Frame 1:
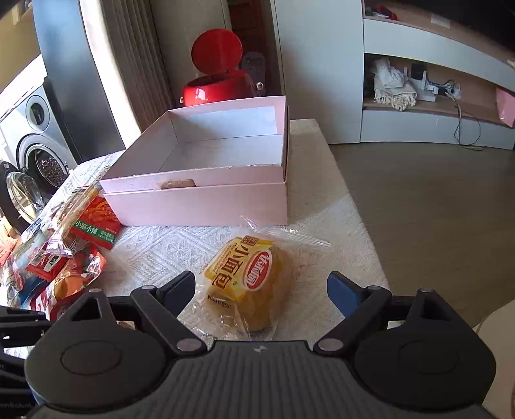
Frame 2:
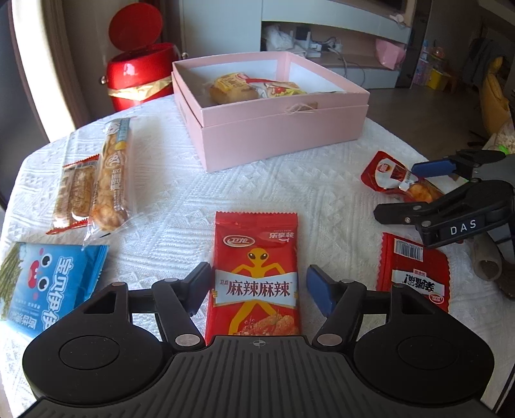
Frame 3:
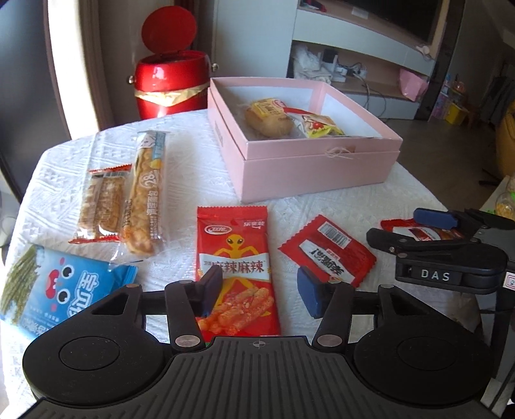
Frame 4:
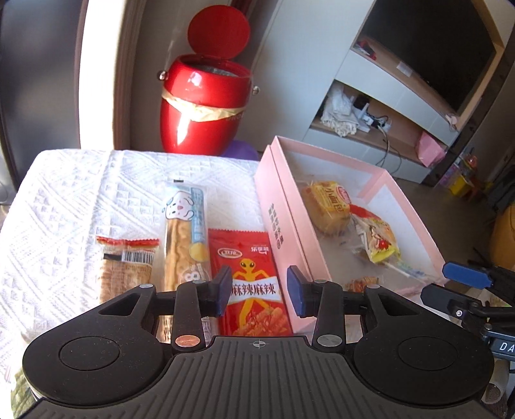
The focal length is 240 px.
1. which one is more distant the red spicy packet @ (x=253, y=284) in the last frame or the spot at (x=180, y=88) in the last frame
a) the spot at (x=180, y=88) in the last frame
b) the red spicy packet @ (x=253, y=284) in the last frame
a
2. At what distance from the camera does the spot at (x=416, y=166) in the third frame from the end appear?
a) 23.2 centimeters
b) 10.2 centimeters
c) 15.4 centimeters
a
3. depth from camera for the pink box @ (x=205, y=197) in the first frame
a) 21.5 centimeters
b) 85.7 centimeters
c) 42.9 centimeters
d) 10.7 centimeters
a
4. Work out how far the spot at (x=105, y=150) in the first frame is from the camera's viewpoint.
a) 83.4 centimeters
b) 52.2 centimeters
a
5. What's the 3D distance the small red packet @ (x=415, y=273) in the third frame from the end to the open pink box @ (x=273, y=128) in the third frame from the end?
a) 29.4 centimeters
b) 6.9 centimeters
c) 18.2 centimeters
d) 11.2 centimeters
c
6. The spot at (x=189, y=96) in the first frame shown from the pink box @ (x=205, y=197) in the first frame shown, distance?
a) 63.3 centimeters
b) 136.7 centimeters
a
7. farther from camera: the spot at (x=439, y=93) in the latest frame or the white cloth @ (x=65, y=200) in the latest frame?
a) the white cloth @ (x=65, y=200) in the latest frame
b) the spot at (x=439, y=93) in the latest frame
b
